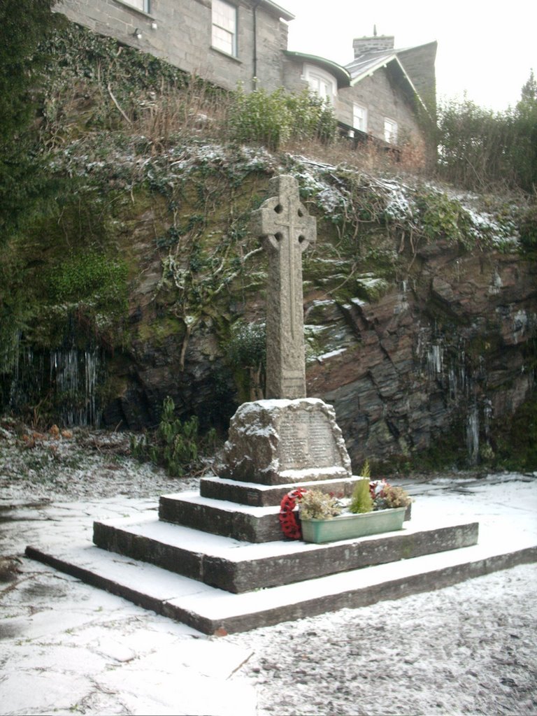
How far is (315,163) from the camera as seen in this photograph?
11492 millimetres

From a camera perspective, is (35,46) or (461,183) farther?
(461,183)

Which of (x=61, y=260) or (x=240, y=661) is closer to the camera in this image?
(x=240, y=661)

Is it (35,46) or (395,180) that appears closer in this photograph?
(35,46)

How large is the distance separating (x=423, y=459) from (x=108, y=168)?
705cm

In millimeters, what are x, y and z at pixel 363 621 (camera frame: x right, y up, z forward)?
(587, -1622, 4262)

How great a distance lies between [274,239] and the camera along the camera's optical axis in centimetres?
627

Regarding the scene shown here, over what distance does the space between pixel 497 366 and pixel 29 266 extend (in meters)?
7.85

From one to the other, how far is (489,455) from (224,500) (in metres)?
7.01

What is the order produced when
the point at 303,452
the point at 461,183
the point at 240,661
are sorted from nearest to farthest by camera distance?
1. the point at 240,661
2. the point at 303,452
3. the point at 461,183

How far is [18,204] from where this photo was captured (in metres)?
6.23

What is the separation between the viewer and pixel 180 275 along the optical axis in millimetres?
10547

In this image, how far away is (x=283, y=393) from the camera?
20.0 ft

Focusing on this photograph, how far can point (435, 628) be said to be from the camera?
13.7 ft

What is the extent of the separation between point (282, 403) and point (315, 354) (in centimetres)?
416

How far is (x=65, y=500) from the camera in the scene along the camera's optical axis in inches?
325

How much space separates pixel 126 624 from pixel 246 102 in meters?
10.3

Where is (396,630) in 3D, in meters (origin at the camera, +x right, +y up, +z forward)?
(0.76, -1.63, 4.14)

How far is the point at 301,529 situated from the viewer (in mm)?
5152

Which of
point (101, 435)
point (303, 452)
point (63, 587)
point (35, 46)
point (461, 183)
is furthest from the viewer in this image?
point (461, 183)

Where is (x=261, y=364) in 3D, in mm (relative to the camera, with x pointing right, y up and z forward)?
(-104, -94, 9828)

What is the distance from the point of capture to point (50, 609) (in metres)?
4.43

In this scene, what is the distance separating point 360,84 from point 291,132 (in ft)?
34.9
